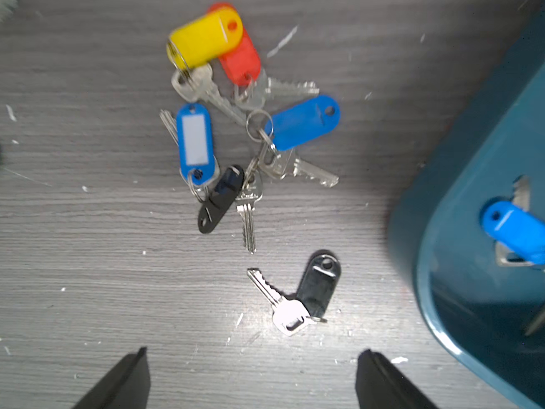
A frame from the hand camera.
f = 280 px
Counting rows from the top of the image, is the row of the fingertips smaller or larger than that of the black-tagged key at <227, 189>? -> The row number is larger for the fingertips.
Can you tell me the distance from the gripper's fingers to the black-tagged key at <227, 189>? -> Around 10.3 cm, I'd say.
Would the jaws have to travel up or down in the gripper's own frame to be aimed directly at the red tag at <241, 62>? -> The gripper should go up.
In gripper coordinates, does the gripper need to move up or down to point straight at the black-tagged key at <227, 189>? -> It's up.
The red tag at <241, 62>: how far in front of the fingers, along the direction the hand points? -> 13.0 cm forward.
